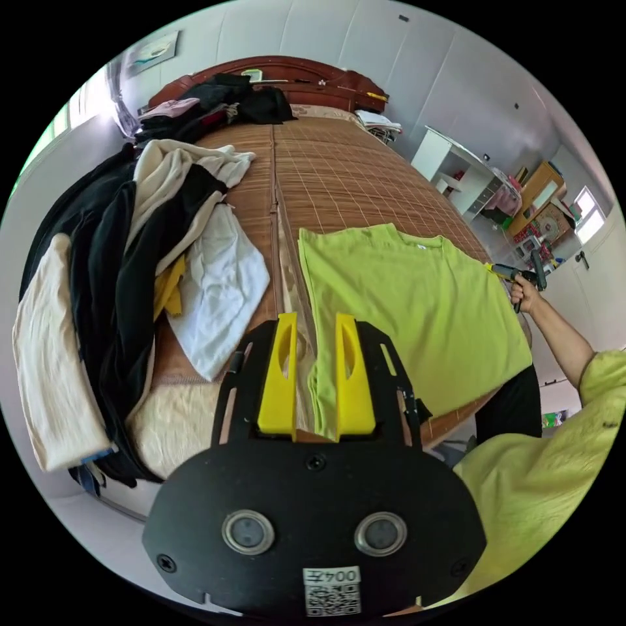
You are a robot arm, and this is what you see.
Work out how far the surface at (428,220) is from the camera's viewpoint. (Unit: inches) roughly 20.1 inches
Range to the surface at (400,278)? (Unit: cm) roughly 36.0 centimeters
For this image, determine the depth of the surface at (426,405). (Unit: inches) roughly 9.7 inches
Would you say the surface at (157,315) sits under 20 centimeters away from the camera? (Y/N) N
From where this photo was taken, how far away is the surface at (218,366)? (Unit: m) roughly 0.237 meters
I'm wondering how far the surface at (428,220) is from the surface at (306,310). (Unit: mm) roughly 559 millimeters
